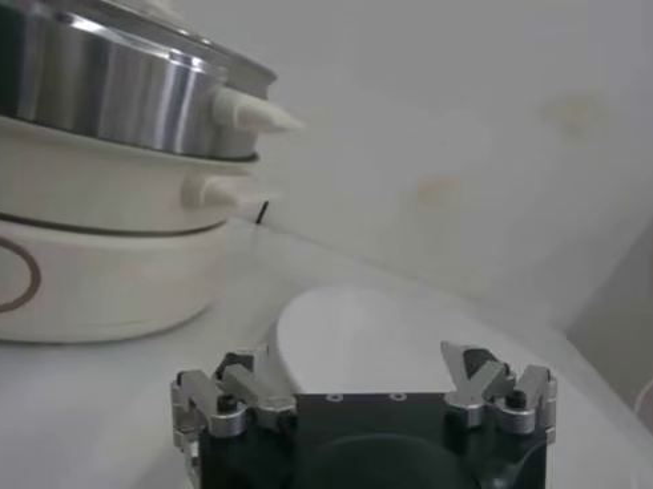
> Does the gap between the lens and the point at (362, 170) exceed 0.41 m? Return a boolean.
true
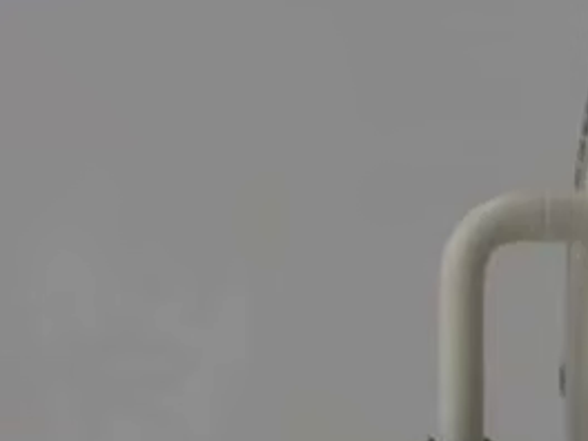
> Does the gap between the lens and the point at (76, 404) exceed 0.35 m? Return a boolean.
true
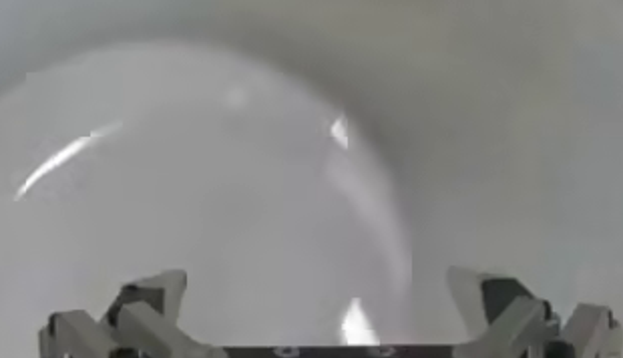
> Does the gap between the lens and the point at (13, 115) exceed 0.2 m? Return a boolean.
true
